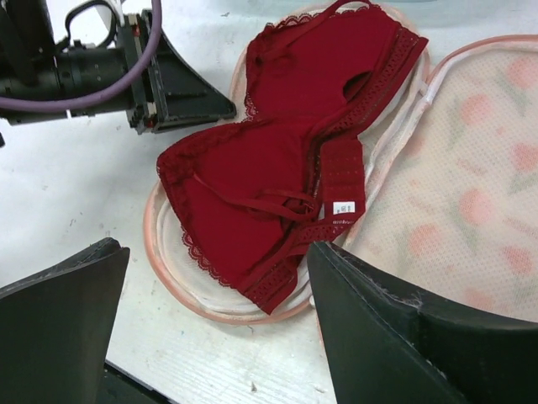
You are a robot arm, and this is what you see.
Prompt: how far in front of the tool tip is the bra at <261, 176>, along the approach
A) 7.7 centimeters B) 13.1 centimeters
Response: B

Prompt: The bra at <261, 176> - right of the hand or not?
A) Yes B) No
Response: A

